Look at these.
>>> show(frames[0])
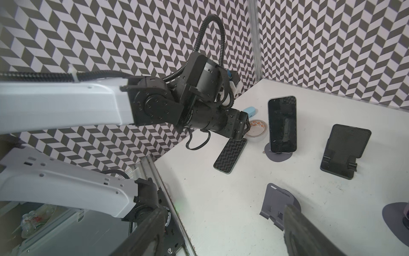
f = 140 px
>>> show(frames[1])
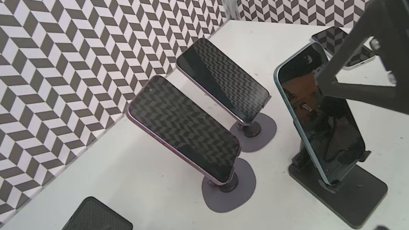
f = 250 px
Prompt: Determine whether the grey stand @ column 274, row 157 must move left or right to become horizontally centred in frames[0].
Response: left

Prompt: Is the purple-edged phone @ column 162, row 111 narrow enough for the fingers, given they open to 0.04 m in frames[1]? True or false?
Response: false

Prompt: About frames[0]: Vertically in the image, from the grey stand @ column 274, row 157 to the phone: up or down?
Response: up

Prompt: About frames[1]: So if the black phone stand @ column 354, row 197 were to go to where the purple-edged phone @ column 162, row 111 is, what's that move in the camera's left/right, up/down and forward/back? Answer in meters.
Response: 0.235 m left; 0.101 m up; 0.015 m back

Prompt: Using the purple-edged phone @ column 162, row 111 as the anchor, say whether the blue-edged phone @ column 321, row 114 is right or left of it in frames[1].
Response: right

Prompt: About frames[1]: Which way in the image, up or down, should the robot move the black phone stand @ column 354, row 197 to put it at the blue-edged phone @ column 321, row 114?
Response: up

